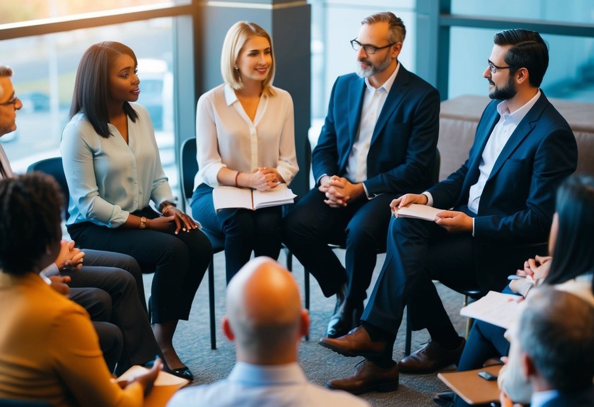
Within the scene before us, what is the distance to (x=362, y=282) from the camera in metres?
3.82

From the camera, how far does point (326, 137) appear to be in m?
4.19

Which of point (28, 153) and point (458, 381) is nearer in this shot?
point (458, 381)

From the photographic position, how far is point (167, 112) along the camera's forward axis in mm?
5730

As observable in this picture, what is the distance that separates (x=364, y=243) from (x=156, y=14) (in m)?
2.41

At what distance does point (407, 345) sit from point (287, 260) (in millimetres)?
867

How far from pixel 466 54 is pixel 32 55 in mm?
3201

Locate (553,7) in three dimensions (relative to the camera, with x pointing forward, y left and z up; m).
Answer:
(5.86, -1.79, 1.37)

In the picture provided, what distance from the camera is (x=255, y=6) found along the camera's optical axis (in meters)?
5.29

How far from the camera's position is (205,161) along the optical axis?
4.00 m

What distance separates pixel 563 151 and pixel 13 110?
2173mm

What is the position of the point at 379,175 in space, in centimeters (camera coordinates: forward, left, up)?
(393, -39, 13)

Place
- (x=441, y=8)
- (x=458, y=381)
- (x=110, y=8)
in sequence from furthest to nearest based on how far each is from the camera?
(x=441, y=8) > (x=110, y=8) > (x=458, y=381)

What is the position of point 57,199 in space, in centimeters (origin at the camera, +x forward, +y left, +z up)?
(209, 60, 1)

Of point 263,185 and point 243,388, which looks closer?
point 243,388

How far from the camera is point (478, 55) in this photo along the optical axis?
6.21 m

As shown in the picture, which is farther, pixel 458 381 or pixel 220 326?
pixel 220 326

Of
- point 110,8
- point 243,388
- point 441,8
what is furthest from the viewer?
point 441,8

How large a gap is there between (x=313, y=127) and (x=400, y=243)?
12.6 feet

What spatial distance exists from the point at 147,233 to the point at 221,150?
627mm

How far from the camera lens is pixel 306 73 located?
5604mm

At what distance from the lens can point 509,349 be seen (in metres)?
2.86

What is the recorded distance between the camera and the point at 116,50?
11.7ft
